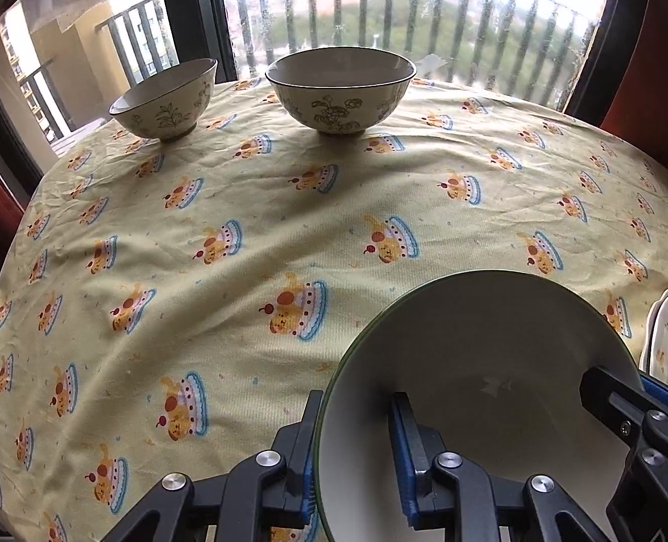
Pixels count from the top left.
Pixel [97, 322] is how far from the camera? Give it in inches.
7.1 in

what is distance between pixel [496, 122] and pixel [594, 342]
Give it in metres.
0.315 m

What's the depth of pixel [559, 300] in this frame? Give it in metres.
0.099 m

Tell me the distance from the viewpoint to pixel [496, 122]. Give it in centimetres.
30.9 cm

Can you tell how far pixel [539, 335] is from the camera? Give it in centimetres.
10.6 cm

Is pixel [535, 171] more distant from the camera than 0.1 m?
yes

